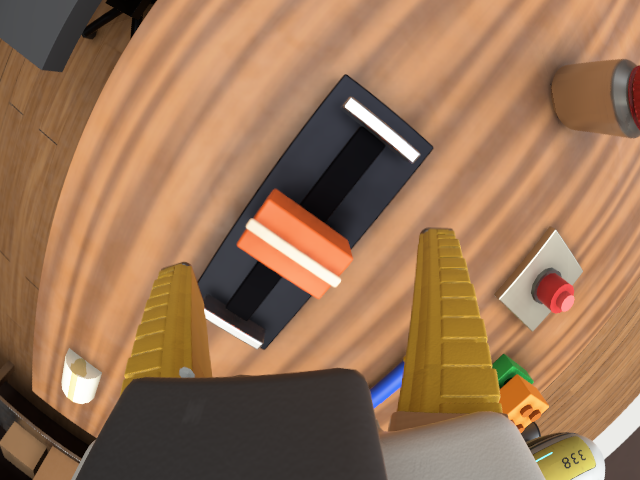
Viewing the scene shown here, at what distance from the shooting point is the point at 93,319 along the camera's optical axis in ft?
1.014

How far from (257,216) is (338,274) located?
0.220 ft

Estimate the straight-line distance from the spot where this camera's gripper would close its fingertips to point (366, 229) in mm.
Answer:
98

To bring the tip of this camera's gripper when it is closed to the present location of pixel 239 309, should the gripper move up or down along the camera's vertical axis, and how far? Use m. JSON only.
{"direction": "down", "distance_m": 0.045}

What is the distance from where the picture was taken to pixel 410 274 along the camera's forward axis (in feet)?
0.968

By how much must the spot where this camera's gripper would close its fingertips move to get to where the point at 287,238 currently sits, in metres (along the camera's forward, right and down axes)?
(0.037, -0.014, -0.016)

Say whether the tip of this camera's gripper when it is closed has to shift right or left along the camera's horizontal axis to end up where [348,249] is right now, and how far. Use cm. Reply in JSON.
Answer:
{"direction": "right", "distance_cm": 2.7}

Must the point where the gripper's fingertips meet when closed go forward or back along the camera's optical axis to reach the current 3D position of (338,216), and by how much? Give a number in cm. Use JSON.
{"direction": "forward", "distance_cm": 7.9}

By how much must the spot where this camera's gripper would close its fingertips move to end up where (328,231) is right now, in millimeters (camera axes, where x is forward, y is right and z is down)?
(58, 14, -22)

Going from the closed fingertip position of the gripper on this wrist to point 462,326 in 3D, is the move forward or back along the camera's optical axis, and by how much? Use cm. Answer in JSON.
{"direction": "back", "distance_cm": 8.8}

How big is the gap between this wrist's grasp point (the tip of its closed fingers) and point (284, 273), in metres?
0.049

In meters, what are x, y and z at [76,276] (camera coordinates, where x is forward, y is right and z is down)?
(0.289, -0.281, 0.042)

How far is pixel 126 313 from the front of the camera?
0.305 metres

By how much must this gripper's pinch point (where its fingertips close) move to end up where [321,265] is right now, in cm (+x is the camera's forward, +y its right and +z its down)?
(4.1, 0.8, 0.1)

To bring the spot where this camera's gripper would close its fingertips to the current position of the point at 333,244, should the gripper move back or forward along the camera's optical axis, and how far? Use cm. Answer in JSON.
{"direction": "forward", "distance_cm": 4.0}

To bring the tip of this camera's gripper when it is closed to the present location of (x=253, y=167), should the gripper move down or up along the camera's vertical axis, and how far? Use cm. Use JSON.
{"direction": "up", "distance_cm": 7.6}

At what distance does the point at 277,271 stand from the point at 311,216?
4.8 cm

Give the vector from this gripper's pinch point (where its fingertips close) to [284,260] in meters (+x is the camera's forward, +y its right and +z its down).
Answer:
(0.042, -0.016, -0.002)

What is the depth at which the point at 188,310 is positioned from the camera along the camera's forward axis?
11.6cm
